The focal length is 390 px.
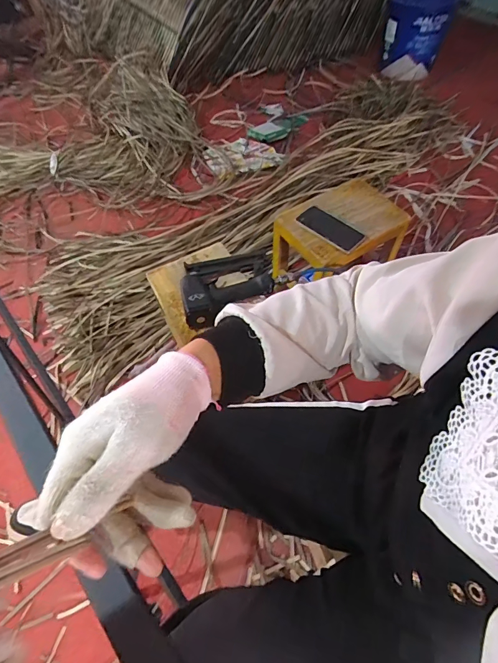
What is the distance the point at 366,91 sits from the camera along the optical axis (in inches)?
71.10

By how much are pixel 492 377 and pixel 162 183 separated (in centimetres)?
142.5

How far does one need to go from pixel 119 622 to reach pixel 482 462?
232 mm

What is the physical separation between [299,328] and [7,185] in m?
1.61

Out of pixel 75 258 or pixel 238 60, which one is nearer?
pixel 75 258

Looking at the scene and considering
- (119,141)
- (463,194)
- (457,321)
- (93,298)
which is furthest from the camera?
(119,141)

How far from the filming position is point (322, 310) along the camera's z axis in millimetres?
349

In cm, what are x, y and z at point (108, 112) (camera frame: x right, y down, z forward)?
(-65.9, -102.6, 181.4)

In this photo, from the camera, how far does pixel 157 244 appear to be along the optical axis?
1.24m

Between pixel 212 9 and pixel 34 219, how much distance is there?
1.20m

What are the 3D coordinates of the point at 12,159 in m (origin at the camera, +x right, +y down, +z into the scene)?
(-0.939, -0.684, 1.542)

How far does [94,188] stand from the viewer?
1.50m

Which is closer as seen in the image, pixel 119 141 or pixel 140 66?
pixel 119 141

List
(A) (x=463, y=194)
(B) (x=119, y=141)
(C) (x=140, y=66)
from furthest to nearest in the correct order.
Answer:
(C) (x=140, y=66)
(B) (x=119, y=141)
(A) (x=463, y=194)

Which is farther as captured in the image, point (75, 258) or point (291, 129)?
point (291, 129)

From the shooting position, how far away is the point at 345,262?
88.3 cm

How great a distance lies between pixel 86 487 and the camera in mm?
211

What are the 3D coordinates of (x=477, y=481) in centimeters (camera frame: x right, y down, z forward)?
(12.6, 8.3, 21.4)

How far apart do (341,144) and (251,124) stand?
0.53 metres

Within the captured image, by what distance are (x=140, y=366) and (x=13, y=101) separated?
5.804 ft

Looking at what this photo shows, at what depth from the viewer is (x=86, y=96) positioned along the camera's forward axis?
6.674 feet

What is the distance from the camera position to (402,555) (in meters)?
0.38

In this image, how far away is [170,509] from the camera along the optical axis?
239 mm
